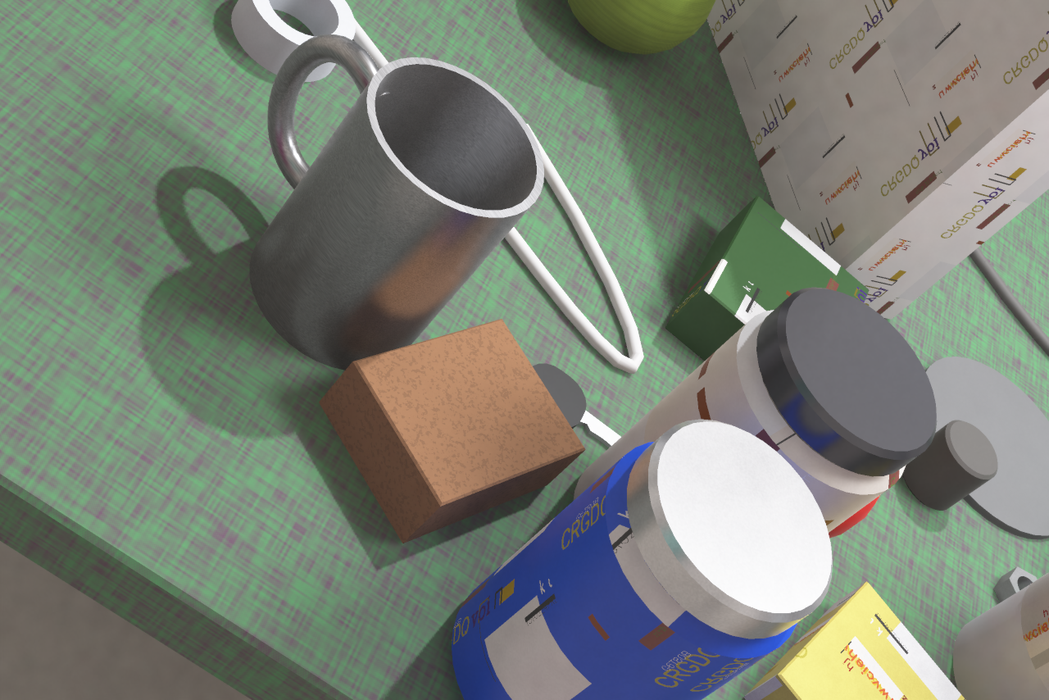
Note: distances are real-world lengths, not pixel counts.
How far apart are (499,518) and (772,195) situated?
0.29 m

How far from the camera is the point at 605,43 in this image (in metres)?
0.79

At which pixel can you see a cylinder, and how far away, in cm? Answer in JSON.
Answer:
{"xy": [951, 465], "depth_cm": 71.6}

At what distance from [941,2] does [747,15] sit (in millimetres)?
136

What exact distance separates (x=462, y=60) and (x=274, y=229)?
0.614 ft

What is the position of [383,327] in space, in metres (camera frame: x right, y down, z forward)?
(-0.050, -0.008, 0.574)

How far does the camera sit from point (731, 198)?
78.9cm

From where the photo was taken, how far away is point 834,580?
67.3cm

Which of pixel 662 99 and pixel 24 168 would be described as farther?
pixel 662 99

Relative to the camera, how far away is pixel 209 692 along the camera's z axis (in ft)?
3.89

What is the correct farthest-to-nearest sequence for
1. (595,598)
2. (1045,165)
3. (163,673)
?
(163,673) → (1045,165) → (595,598)

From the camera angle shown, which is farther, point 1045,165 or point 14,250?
point 1045,165

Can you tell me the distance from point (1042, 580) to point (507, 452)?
24.4 cm

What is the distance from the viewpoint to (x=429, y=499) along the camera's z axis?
54.6 centimetres

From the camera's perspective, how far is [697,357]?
0.71 m

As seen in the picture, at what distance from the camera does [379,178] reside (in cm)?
52.9

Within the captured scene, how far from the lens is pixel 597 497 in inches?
19.28

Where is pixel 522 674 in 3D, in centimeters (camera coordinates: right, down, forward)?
(-0.1, 10.2, 50.9)

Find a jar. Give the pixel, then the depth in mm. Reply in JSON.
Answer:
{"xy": [652, 578], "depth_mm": 469}
